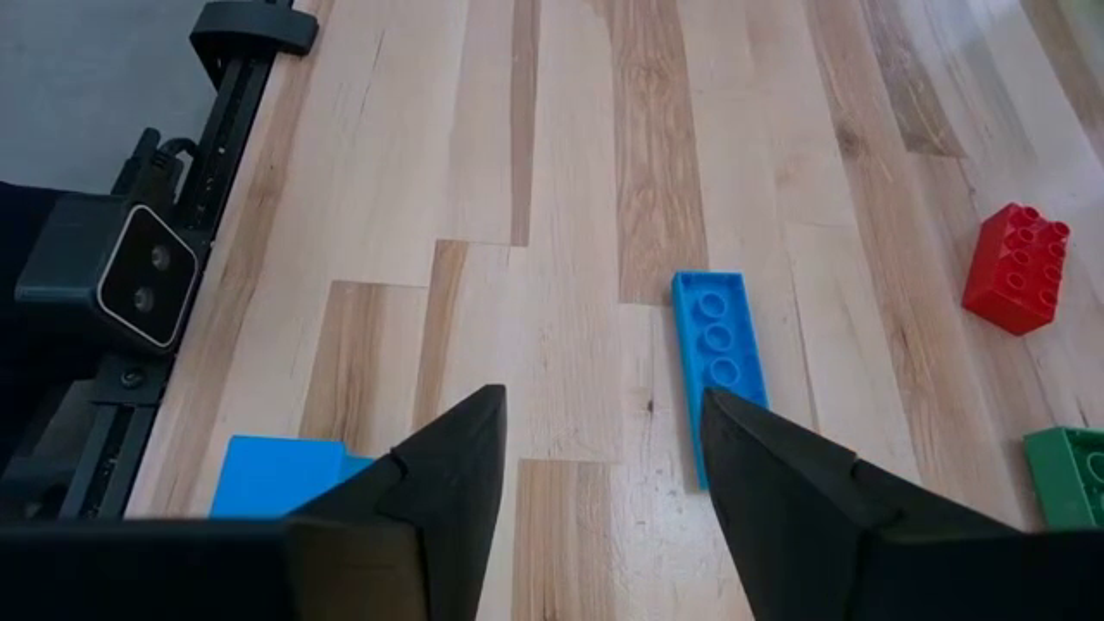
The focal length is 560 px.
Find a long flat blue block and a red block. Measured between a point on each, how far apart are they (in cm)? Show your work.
Long flat blue block: pixel (718, 366), depth ~ 24.4 cm
Red block: pixel (1016, 264), depth ~ 27.8 cm
Offset in the image plane ~ 16.8 cm
Depth offset = 27.8 - 24.4 = 3.4 cm
Distance = sqrt(offset in the image plane**2 + depth offset**2) = sqrt(16.8**2 + 3.4**2) = 17.1 cm
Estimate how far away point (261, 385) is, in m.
0.228
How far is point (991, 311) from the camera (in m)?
0.280
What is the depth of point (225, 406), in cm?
22.3
